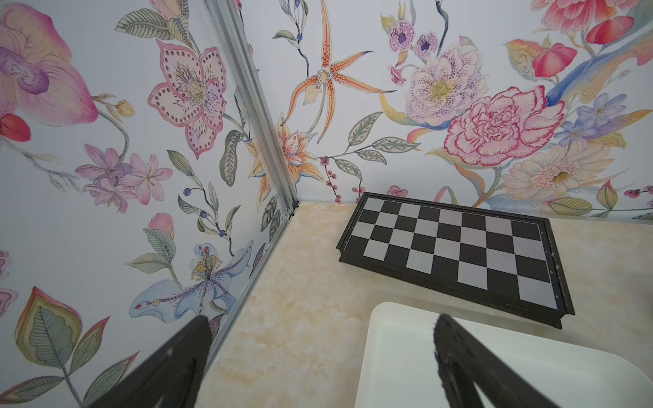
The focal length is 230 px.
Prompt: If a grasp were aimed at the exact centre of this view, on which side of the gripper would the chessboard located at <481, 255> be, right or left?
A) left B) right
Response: B

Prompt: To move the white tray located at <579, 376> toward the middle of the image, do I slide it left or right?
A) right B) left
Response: B

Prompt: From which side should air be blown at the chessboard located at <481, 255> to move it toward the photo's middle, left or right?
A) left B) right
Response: B

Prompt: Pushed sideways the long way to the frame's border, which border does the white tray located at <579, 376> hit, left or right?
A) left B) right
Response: A

